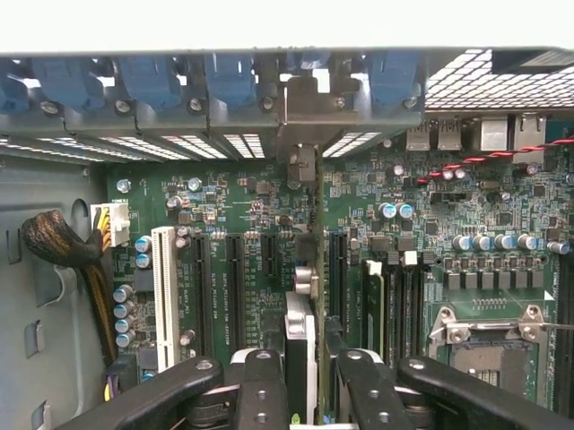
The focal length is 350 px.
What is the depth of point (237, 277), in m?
0.21
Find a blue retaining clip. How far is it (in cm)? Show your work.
Position in the image: (230, 81)
Opposite edges: (206, 82), (254, 77)
Apparent size = sqrt((254 - 206)^2 + (82 - 77)^2) = 48 px
True size ≈ 1.2 cm
Depth = focal length * true size / apparent size = 350 * 1.2 / 48 = 8.8 cm
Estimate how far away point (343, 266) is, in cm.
20.9
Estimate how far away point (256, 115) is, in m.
0.10
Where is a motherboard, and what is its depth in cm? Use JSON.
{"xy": [243, 215], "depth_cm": 21.1}
